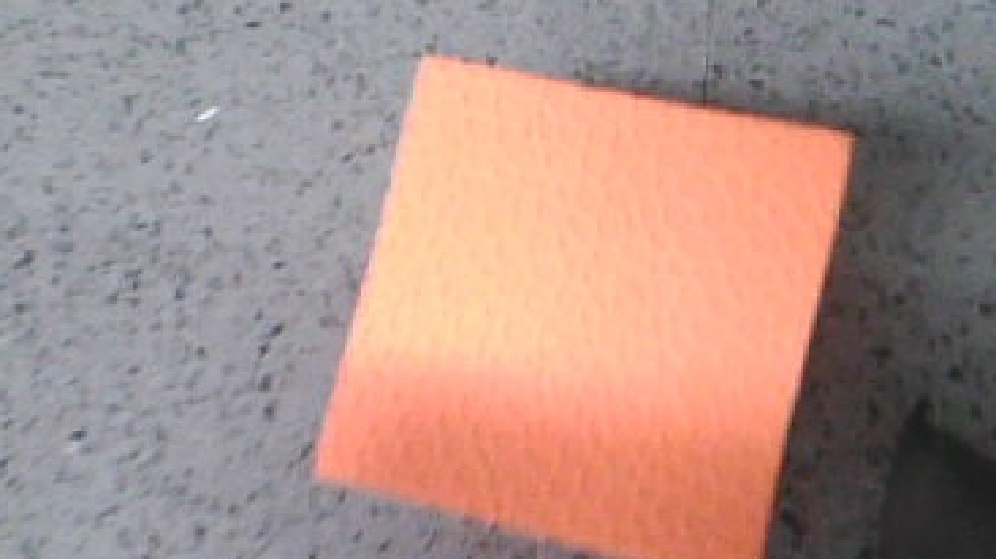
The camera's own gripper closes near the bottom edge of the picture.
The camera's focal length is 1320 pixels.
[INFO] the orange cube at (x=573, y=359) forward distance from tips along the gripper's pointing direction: 5.1 cm.
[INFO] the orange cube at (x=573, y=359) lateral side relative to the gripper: Right.
